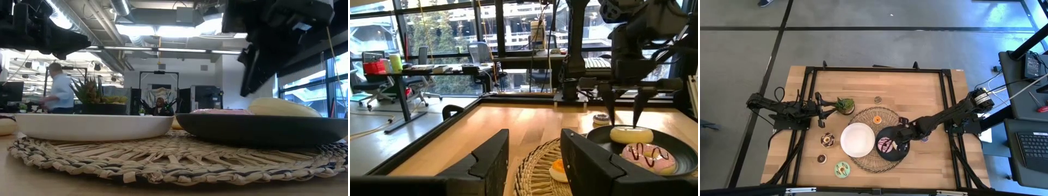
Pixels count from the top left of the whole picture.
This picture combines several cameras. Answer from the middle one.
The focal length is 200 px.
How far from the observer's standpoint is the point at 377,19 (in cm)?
388.2

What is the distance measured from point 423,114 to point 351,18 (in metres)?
2.711

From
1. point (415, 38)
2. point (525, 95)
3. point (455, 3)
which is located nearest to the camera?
point (525, 95)

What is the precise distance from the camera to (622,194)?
55 mm

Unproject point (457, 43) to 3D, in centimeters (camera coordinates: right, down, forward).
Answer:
(-119.5, -96.6, 353.0)

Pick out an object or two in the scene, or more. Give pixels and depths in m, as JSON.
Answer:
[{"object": "cream donut", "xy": [631, 135], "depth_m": 0.427}]

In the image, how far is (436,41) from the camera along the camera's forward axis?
362.1 cm

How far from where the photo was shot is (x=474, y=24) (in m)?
3.364

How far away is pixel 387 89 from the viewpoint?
4060 mm

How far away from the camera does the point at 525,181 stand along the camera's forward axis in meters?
0.360

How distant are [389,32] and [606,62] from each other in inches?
170.63

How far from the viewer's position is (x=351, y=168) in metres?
2.005

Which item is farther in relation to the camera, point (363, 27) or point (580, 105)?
point (363, 27)

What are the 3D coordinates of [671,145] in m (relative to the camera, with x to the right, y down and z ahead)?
(0.307, 0.099, 0.414)

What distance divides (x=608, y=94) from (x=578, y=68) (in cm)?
30.1

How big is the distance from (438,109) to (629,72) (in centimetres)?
370.1

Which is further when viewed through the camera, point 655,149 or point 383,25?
point 383,25

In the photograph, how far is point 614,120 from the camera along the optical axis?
0.429m
